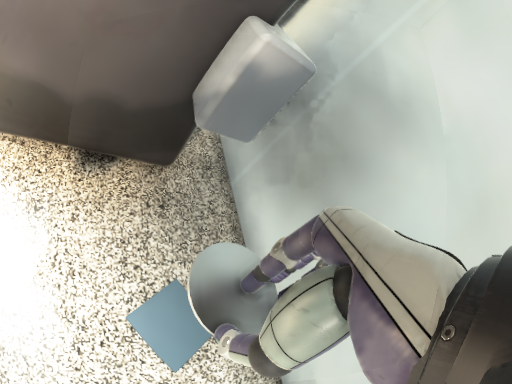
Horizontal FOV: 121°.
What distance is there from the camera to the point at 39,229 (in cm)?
20.9

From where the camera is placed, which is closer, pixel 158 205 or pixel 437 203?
pixel 437 203

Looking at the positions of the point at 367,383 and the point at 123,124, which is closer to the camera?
the point at 367,383

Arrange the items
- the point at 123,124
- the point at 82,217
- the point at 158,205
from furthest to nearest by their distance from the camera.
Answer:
1. the point at 158,205
2. the point at 123,124
3. the point at 82,217

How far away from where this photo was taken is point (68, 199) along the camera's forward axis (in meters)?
0.25

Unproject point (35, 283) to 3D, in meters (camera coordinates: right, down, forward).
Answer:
(-0.244, 0.101, 0.176)

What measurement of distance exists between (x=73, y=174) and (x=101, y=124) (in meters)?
0.08

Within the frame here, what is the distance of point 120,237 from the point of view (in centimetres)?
28.1

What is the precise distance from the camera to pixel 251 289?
0.538 feet

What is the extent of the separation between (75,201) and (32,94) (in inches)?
6.03

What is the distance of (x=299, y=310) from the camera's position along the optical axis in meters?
0.08

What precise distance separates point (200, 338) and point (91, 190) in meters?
0.25

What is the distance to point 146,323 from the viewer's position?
0.24 m

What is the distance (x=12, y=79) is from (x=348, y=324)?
1.224ft

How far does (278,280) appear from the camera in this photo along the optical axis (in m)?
0.19

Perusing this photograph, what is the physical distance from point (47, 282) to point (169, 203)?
8.54 inches

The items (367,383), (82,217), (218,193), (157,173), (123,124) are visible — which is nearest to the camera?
(367,383)

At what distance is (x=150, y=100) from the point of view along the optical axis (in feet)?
0.87

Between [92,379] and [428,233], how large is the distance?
0.38 meters

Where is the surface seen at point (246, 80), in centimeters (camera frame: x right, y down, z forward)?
(-0.9, -10.7, 21.6)

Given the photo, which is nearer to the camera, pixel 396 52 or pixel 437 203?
pixel 437 203

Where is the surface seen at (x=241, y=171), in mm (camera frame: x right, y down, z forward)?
(-27, -38, 449)

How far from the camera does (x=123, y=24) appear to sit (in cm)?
17.6
